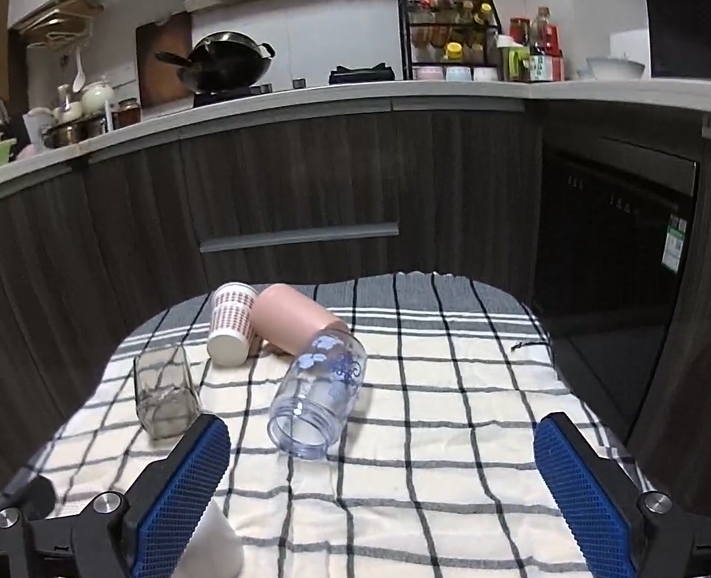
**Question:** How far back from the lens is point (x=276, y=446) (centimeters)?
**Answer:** around 33.2 cm

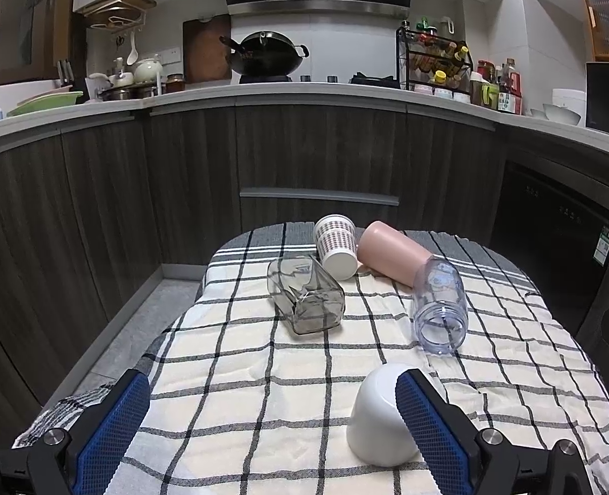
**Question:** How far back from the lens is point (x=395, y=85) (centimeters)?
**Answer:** around 110.8 cm

